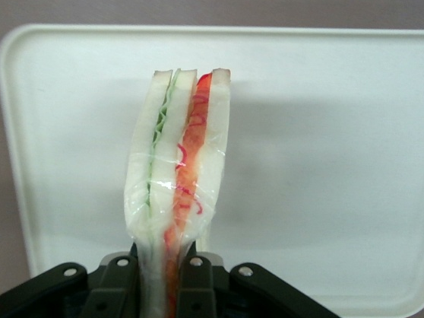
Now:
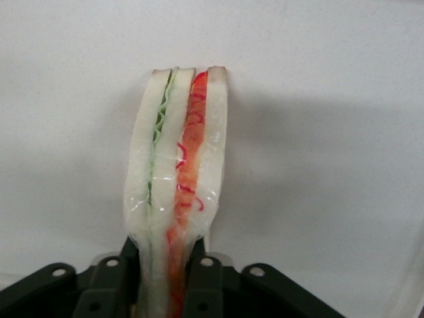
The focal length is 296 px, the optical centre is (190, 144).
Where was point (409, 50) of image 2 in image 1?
[400, 77]
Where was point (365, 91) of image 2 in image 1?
[370, 111]
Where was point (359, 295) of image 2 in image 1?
[386, 273]
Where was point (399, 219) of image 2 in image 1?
[410, 206]
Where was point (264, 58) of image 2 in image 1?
[291, 95]
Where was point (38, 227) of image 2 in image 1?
[115, 250]
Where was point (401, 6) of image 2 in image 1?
[390, 47]
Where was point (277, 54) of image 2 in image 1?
[301, 91]
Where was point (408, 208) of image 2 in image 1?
[416, 197]
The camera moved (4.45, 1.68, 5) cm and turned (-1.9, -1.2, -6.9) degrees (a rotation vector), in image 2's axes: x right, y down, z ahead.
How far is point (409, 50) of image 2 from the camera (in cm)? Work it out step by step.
In image 1: (400, 77)
Lens distortion: small
Without the rotation = (400, 77) rotated by (1.9, 1.2, 6.9) degrees = (418, 92)
Disparity in y = 92 - 50 = 42 px
Pixels from centre = 92 - 144 = -52 px
Depth = (focal length * move down - pixels from centre * move ahead) / disparity = (296 * 1.68 - (-52) * 5) / 42 = (497.28 - (-260)) / 42 = 757.28 / 42 = 18.0 cm
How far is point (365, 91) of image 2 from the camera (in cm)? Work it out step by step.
In image 1: (370, 111)
Lens distortion: small
Without the rotation = (370, 111) rotated by (1.9, 1.2, 6.9) degrees = (382, 123)
Disparity in y = 123 - 91 = 32 px
Pixels from centre = 123 - 144 = -21 px
Depth = (focal length * move down - pixels from centre * move ahead) / disparity = (296 * 1.68 - (-21) * 5) / 32 = (497.28 - (-105)) / 32 = 602.28 / 32 = 18.8 cm
